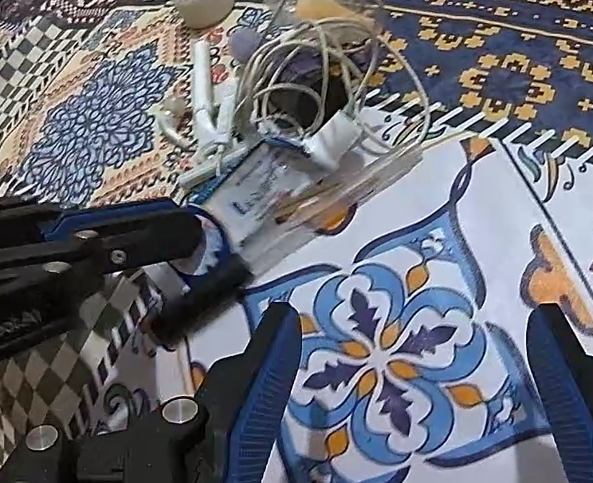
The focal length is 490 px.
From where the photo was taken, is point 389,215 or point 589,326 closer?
point 589,326

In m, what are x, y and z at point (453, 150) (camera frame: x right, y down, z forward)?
(0.061, -0.036, 0.183)

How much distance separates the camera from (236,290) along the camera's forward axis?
19.1 cm

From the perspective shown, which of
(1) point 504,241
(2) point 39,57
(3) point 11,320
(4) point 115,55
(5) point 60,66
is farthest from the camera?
(2) point 39,57

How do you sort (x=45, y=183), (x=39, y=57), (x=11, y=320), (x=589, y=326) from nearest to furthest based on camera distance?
(x=11, y=320) → (x=589, y=326) → (x=45, y=183) → (x=39, y=57)

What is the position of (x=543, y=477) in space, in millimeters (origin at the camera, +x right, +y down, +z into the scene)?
(68, 72, 120)

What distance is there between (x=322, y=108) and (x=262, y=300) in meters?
0.08

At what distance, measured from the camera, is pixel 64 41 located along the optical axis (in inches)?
15.51

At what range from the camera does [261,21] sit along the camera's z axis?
0.27 m

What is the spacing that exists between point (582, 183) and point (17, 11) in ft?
2.06

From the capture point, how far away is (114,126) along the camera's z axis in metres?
0.28

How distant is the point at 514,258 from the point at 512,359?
0.117 ft

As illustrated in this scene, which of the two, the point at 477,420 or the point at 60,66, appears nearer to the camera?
the point at 477,420

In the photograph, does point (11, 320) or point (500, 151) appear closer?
point (11, 320)

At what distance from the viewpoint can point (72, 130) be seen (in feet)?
0.96

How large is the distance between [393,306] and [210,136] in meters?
0.11

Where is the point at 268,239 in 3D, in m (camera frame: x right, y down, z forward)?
(-0.011, -0.001, 0.197)

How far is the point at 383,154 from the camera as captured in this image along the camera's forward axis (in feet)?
0.64

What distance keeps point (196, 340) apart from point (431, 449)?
0.317 ft

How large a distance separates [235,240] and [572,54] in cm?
16.9

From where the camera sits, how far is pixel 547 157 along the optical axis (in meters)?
0.17

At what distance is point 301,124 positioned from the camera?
19.4 centimetres

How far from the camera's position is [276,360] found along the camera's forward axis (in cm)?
10.6
